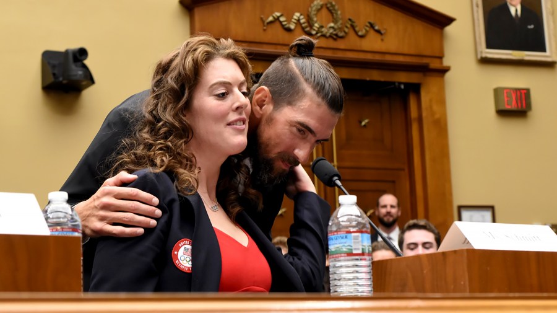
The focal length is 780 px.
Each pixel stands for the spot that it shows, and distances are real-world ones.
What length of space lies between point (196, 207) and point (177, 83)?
1.24 ft

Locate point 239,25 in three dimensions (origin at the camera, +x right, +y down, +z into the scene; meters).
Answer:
(-0.30, -1.02, 6.06)

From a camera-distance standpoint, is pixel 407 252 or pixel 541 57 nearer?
pixel 407 252

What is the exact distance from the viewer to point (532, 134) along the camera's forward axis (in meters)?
7.00

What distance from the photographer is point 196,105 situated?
2088 millimetres

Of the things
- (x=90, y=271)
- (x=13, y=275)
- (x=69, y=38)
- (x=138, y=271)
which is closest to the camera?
(x=13, y=275)

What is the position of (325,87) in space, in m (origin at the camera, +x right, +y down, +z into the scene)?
(0.15, -0.23, 2.56)

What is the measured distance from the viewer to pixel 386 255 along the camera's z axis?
4605 millimetres

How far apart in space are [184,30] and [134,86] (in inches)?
24.1

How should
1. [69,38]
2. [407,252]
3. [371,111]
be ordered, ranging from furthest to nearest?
1. [371,111]
2. [69,38]
3. [407,252]

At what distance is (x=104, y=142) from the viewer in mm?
2289

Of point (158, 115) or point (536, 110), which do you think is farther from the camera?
point (536, 110)

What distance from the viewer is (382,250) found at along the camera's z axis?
4.70 meters

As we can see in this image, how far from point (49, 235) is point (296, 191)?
1.32 m

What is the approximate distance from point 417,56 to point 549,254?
494 cm

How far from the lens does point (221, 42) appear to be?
224cm

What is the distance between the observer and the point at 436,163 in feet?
21.7

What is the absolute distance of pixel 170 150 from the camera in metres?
2.05

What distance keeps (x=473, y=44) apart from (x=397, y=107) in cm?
88

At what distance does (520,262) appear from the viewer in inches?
72.1

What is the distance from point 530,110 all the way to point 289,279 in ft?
17.9

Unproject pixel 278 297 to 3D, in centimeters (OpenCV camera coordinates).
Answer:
(0, 20, 112)

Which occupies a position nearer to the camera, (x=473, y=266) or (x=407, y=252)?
(x=473, y=266)
